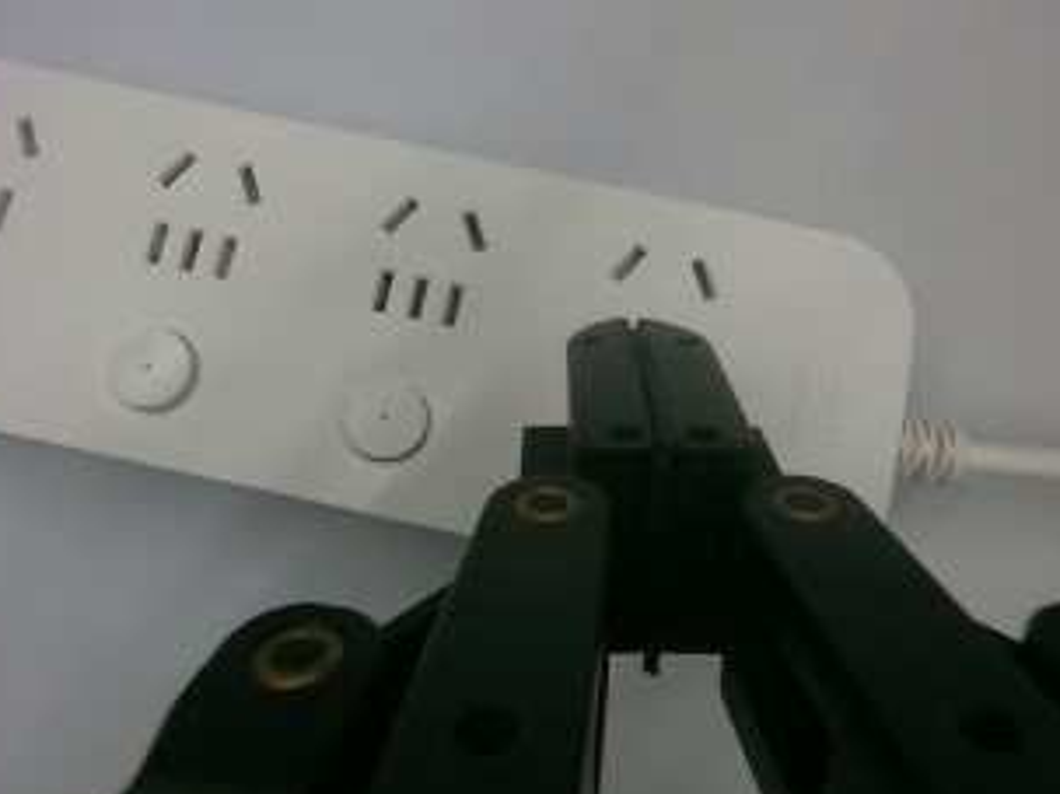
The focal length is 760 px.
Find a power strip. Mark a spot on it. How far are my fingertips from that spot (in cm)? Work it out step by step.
Where the fingertips would meet: pixel (648, 433), depth: about 11.2 cm
Power strip: pixel (201, 288), depth: about 13.7 cm
Ahead = object depth - fingertip depth = 13.7 - 11.2 = 2.5 cm
Right of the fingertips: about -7.9 cm
Down from the fingertips: about -2.6 cm
Distance = sqrt(ahead^2 + right^2 + down^2) = sqrt(2.5^2 + (-7.9)^2 + (-2.6)^2) = 8.7 cm
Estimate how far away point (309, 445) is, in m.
0.134
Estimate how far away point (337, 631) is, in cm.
6.4
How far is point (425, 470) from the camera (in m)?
0.133
